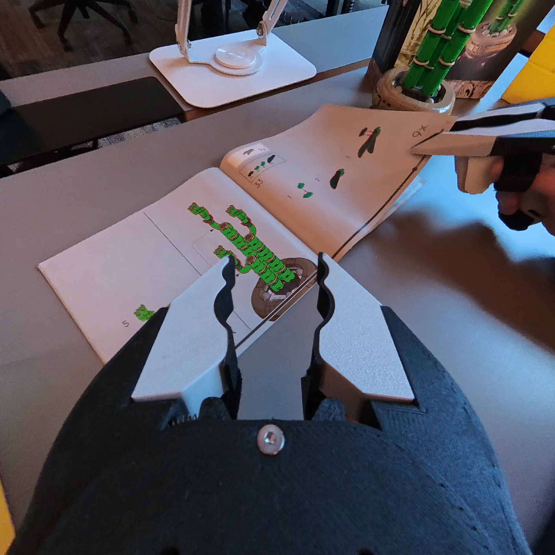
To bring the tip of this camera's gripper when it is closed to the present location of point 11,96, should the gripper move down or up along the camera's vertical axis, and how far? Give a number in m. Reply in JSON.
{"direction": "up", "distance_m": 0.211}

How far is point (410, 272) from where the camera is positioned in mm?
237

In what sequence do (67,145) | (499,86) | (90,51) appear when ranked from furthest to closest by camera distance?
1. (90,51)
2. (499,86)
3. (67,145)

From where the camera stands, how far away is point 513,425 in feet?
0.606

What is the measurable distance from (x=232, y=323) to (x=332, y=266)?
0.370 ft

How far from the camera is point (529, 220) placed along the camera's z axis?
0.248 meters

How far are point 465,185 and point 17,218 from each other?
438 mm

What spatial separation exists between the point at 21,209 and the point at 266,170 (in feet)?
0.797

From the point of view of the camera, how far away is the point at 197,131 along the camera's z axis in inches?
11.63

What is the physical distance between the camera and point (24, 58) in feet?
4.858

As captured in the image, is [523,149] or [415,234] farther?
[415,234]

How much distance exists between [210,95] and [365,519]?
0.424m

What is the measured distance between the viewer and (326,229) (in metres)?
0.235

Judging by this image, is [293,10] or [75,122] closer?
[75,122]

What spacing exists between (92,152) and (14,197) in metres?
0.086

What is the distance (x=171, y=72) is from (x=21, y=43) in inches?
92.14

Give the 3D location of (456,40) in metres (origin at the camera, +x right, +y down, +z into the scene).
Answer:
(0.182, -0.241, 0.236)

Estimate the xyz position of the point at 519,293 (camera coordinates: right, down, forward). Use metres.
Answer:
(0.247, 0.016, 0.238)

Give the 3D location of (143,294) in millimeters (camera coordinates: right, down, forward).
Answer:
(-116, 15, 201)

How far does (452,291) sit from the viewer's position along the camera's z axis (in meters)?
0.232

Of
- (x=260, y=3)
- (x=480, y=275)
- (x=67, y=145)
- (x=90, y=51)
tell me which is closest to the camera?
(x=480, y=275)

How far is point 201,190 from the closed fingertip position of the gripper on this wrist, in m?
0.151

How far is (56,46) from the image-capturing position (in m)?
1.567

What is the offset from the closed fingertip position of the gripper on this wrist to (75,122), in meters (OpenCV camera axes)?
(-0.244, -0.174, 0.129)

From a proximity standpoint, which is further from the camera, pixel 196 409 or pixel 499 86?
pixel 499 86

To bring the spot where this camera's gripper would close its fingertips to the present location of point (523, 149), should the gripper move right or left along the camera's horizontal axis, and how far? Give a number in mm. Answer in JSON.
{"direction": "right", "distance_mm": 199}

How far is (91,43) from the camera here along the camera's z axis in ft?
5.278
